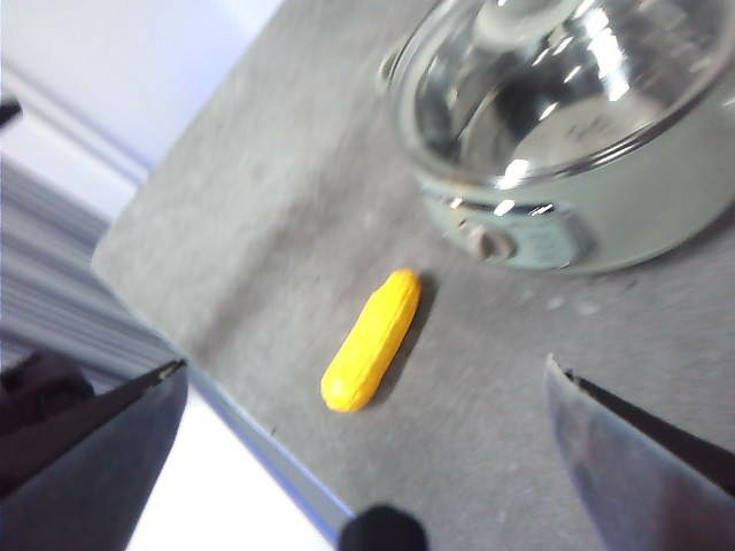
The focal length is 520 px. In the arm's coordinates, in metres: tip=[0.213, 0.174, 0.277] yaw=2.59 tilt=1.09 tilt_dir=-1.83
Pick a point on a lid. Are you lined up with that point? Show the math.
Lid: pixel (513, 92)
Where the gripper would land if lowered vertically: (577, 540)
Offset right in the picture ≈ 0.035 m, after correcting for the viewing angle (in raw pixels, the point is left of the landing spot)
Offset up in the picture ≈ 0.338 m
Picture right, in the arm's axes = (cos(yaw), sin(yaw)) = (cos(2.59), sin(2.59)) = (-0.852, 0.524)
Picture up, in the arm's axes = (-sin(yaw), cos(yaw)) = (-0.524, -0.852)
Move = offset right · picture right + offset up · picture up = 0.035 · (-0.852, 0.524) + 0.338 · (-0.524, -0.852) = (-0.207, -0.270) m
Goal = tip + move = (0.213, 0.174) + (-0.207, -0.270) = (0.006, -0.096) m
Distance to move = √((-0.207)² + (-0.270)²) = 0.340 m
Lined up (within 0.02 m)? 0.340 ≥ 0.02, so no
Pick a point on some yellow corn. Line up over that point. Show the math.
Yellow corn: pixel (353, 375)
Where the gripper would land if lowered vertically: (577, 540)
Offset right in the picture ≈ -0.142 m
Offset up in the picture ≈ 0.124 m
Picture right, in the arm's axes = (cos(yaw), sin(yaw)) = (cos(2.59), sin(2.59)) = (-0.852, 0.524)
Picture up, in the arm's axes = (-sin(yaw), cos(yaw)) = (-0.524, -0.852)
Move = offset right · picture right + offset up · picture up = -0.142 · (-0.852, 0.524) + 0.124 · (-0.524, -0.852) = (0.056, -0.180) m
Goal = tip + move = (0.213, 0.174) + (0.056, -0.180) = (0.269, -0.006) m
Distance to move = √(0.056² + (-0.180)²) = 0.189 m
Lined up before moving (within 0.02 m)? 0.189 ≥ 0.02, so no
